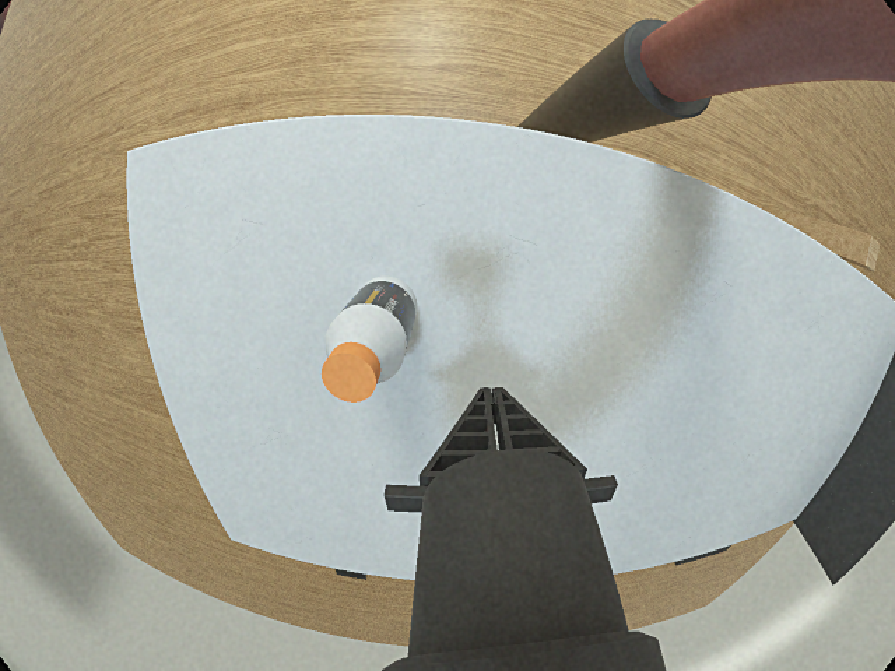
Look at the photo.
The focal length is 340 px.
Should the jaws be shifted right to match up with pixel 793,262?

Yes.

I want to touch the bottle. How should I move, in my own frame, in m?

0.066 m left / 0.025 m up / 0.018 m forward.

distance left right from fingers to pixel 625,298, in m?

0.128 m right.

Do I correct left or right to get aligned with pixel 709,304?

Right.

